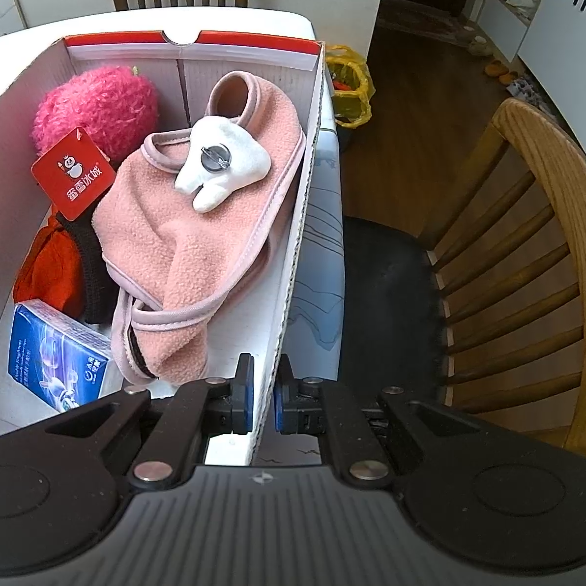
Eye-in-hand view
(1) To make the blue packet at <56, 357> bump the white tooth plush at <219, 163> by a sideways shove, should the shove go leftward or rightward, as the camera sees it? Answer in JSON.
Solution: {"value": "rightward"}
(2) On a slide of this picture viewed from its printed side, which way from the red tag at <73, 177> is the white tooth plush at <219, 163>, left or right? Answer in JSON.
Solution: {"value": "right"}
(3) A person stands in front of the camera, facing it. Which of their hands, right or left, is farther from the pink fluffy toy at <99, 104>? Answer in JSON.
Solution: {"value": "left"}
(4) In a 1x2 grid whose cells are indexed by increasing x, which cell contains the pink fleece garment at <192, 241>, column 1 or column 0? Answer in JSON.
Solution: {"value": "column 0"}
